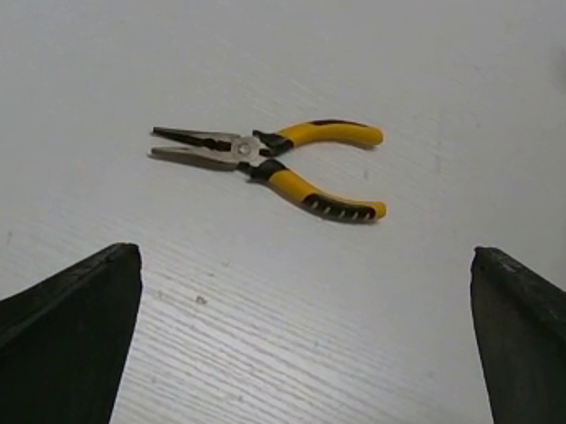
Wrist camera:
[INFO] left or right from the fingertips to the pliers seen at column 251, row 152: left
[INFO] remaining stroke from fingertips to the pliers seen at column 251, row 152: 21.2 cm
